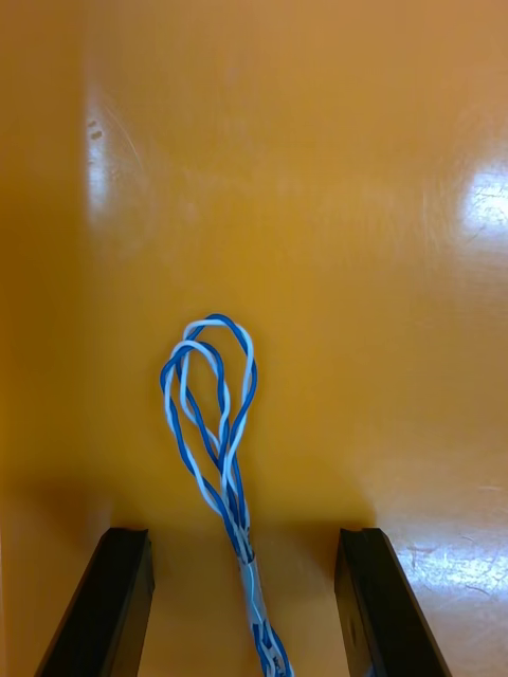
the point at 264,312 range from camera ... 4 inches
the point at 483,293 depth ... 3 inches
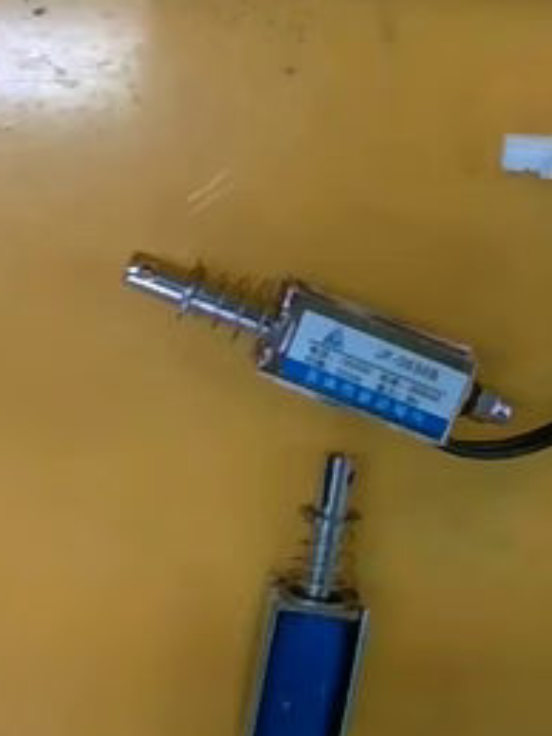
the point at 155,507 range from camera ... 7 inches
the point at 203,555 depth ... 7 inches
